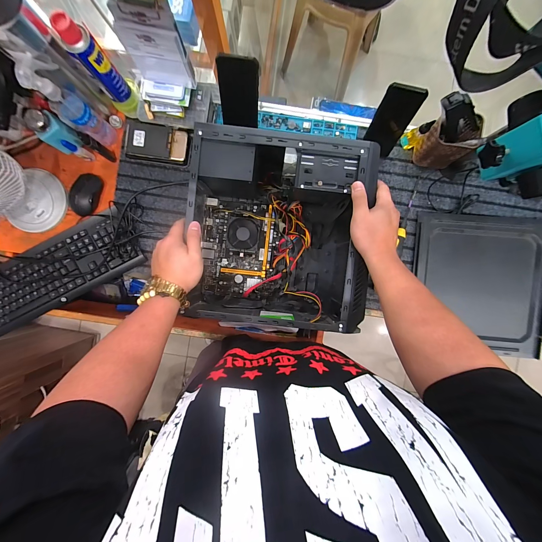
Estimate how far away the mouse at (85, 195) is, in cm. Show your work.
Endpoints: (85, 173), (85, 217)
Actual span ≈ 10.5 cm
Span in pixels = 217 − 173 = 44 px
Focal length ≈ 250 px
Distance from the camera = focal length × actual span ÷ span in pixels = 250 × 10.5 ÷ 44 = 59.7 cm
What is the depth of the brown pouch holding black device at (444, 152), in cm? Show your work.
Endpoints: (415, 142), (480, 142)
Actual span ≈ 14.6 cm
Span in pixels = 480 − 415 = 65 px
Distance from the camera = focal length × actual span ÷ span in pixels = 250 × 14.6 ÷ 65 = 56.2 cm
